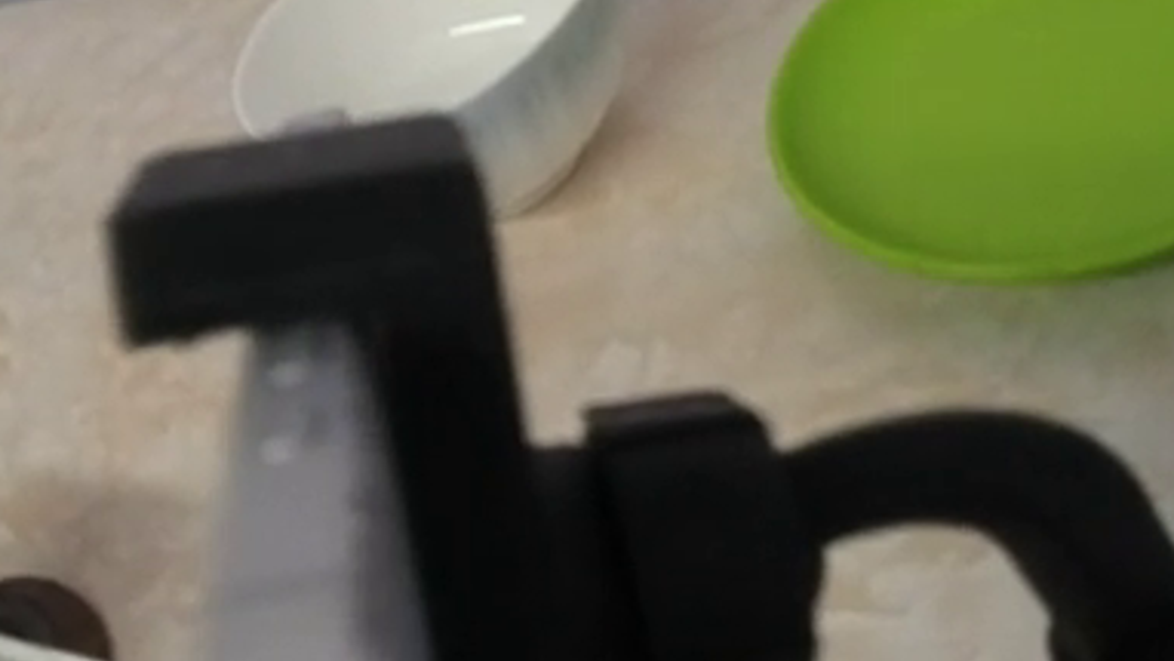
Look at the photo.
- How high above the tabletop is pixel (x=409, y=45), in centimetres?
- Roughly 3.4cm.
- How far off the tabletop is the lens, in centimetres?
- Roughly 28.1cm.
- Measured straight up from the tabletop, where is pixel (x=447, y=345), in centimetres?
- Roughly 21.9cm.
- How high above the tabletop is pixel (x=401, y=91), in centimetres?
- Roughly 2.6cm.
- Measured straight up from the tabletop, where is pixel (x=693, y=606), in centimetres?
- Roughly 19.6cm.
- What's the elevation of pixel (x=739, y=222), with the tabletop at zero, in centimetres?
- Roughly 0.0cm.
